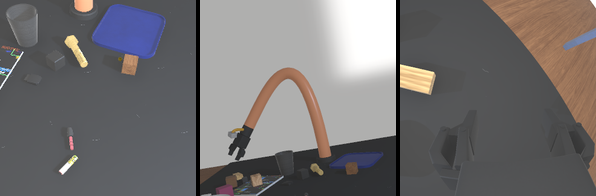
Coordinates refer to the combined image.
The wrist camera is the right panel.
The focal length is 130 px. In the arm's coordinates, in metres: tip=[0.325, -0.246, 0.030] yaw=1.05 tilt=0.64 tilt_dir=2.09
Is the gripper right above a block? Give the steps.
Block: pixel (412, 78)
Spot straight below the gripper: (487, 115)
Gap right in the picture ~ -0.107 m
Gap up in the picture ~ 0.048 m
Picture right, in the arm's axes = (cos(yaw), sin(yaw)) = (cos(1.05), sin(1.05)) = (0.498, 0.867)
Picture up, in the arm's axes = (-sin(yaw), cos(yaw)) = (-0.867, 0.498)
Move = gap right * picture right + gap up * picture up = -0.107 * (0.498, 0.867) + 0.048 * (-0.867, 0.498) = (-0.095, -0.069) m
Goal = tip + move = (0.325, -0.246) + (-0.095, -0.069) = (0.230, -0.315) m
Distance to move = sqrt((-0.095)**2 + (-0.069)**2) = 0.117 m
Lined up (within 0.02 m)? 0.117 >= 0.02, so no
